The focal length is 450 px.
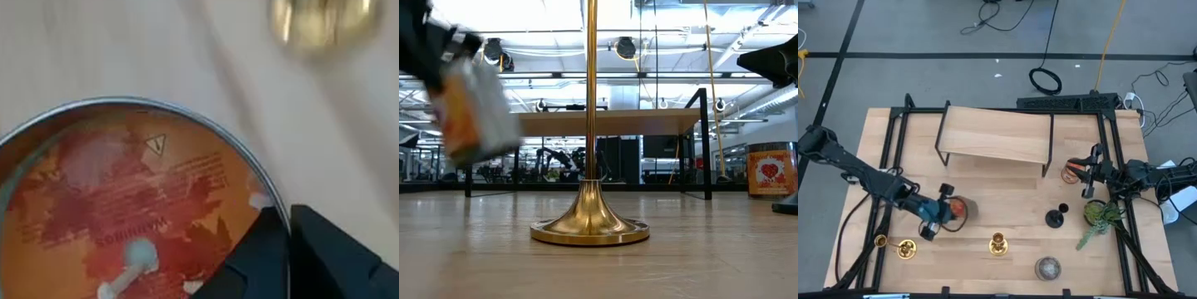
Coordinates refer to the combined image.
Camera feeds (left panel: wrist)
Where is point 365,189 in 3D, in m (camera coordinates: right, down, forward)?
(0.085, 0.020, 0.222)

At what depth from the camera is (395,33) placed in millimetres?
249

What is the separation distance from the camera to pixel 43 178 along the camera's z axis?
0.412ft

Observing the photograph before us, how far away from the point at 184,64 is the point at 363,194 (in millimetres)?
135

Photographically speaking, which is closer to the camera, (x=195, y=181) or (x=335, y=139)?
(x=195, y=181)

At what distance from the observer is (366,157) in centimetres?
22.7

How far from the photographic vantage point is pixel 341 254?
7.6 centimetres

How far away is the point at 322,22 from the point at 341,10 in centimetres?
1.3

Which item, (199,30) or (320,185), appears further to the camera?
(199,30)

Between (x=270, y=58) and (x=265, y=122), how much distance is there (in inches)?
1.67

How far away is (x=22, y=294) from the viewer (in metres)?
0.125

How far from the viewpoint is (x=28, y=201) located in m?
0.126

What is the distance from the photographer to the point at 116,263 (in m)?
0.120

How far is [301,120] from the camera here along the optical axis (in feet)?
0.806

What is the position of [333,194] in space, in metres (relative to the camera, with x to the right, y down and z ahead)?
(0.069, 0.023, 0.225)

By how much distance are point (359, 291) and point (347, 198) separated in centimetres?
16.8

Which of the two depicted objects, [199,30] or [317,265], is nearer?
[317,265]
